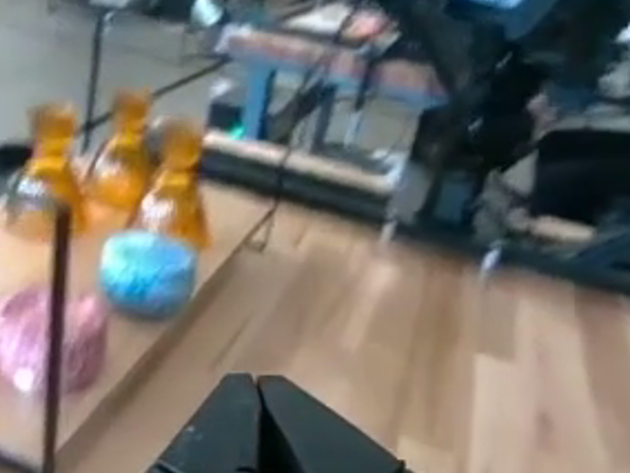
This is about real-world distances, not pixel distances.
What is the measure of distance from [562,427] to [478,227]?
29.9 cm

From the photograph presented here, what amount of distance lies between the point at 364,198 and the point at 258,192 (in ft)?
0.402

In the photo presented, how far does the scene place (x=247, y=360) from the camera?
534mm

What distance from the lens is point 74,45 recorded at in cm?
460.7

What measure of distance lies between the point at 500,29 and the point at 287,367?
0.301 m

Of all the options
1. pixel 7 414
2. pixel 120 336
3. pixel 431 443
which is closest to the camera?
pixel 7 414

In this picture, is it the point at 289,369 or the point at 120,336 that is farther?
the point at 289,369

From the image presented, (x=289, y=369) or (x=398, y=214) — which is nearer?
(x=289, y=369)

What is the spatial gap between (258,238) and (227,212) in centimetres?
7.9

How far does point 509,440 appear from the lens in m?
0.519

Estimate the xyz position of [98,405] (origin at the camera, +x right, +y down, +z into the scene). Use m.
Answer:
(-0.121, 0.094, 0.384)

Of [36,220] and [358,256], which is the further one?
[358,256]

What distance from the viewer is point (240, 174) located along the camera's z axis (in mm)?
862

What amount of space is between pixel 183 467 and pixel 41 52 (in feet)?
15.487

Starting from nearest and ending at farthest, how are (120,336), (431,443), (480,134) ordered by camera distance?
1. (120,336)
2. (431,443)
3. (480,134)

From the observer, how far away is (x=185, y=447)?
76mm

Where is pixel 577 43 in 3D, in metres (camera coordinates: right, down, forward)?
(0.182, -0.135, 0.561)

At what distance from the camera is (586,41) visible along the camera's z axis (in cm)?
56.0

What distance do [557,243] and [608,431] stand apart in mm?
299

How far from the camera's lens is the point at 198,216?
1.855ft

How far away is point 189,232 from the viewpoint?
55.8 cm

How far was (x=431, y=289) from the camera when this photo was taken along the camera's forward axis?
0.713 meters

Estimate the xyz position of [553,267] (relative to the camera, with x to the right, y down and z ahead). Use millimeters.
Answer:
(242, 34, 798)
